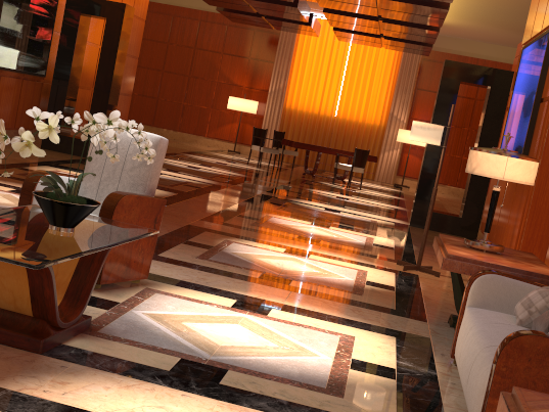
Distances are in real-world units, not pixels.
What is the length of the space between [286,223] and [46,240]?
22.8 feet

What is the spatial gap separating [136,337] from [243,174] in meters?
13.1

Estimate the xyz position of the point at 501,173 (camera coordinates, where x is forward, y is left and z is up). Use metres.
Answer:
(5.98, -1.46, 0.21)

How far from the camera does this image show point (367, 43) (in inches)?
841

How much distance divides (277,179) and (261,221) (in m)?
7.52

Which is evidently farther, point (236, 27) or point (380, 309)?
point (236, 27)

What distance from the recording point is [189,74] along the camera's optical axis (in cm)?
2566

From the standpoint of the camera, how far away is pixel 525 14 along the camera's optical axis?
61.5 feet

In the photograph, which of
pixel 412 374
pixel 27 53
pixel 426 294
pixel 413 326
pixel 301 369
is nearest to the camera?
pixel 301 369

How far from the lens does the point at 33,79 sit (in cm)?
1392

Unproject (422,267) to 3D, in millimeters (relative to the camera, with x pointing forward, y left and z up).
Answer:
(8999, -1441, -599)

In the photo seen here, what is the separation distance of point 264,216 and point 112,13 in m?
4.89

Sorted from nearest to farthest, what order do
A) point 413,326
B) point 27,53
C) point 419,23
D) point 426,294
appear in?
point 413,326 < point 426,294 < point 27,53 < point 419,23

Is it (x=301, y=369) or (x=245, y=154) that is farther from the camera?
(x=245, y=154)

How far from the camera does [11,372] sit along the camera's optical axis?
11.9 feet

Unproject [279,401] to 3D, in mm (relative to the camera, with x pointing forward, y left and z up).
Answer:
(4022, -21, -862)

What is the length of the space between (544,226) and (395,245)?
7.78 feet

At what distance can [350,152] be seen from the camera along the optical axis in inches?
807

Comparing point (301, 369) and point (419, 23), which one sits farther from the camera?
point (419, 23)

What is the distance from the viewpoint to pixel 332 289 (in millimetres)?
7043

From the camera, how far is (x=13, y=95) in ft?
43.6

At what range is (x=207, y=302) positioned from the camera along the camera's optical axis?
569 centimetres

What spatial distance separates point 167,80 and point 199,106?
48.1 inches
